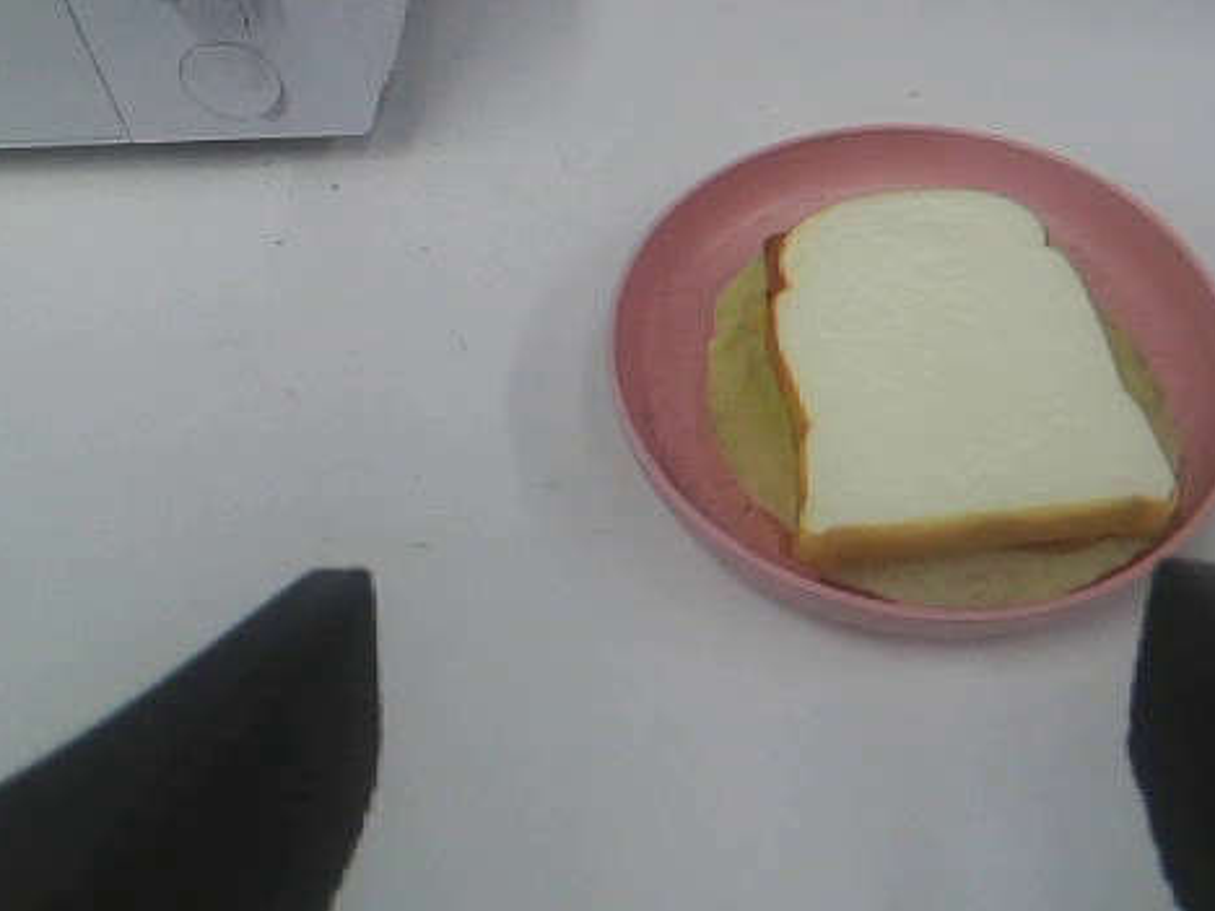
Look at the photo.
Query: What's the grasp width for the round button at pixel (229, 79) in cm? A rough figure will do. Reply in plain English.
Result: roughly 4 cm
